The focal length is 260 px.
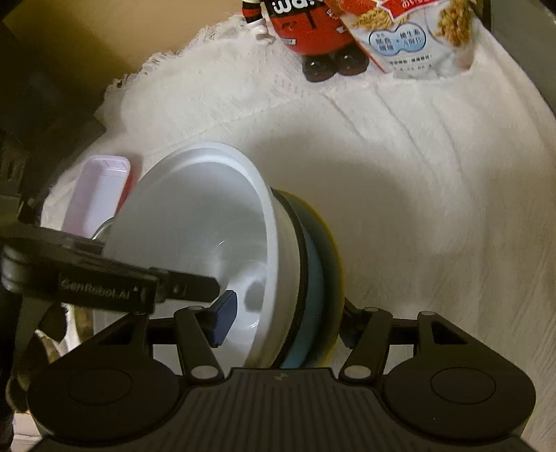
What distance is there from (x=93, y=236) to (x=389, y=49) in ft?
1.36

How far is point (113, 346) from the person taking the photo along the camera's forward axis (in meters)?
0.06

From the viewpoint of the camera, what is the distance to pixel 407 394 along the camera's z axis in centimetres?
4.6

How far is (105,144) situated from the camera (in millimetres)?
417

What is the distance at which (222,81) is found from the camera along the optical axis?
33.4 centimetres

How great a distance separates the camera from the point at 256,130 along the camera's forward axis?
30.0 cm

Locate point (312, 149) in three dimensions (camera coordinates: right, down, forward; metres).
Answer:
(0.032, -0.088, 0.254)

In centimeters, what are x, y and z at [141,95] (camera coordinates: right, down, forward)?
(-25.5, -25.7, 37.5)

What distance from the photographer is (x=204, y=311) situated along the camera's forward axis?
0.10m

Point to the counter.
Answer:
(416, 209)

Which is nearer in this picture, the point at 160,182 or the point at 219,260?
the point at 160,182

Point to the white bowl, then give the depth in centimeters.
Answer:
[209,222], 15.1 centimeters

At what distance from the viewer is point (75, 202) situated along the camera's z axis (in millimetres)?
360

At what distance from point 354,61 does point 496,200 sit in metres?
0.23

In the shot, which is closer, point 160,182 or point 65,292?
point 65,292

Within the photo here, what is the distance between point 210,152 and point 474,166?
8.23 inches

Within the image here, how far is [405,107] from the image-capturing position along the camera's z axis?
0.730ft

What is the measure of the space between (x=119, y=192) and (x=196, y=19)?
12.67 inches

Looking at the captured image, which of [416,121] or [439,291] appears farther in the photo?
[416,121]
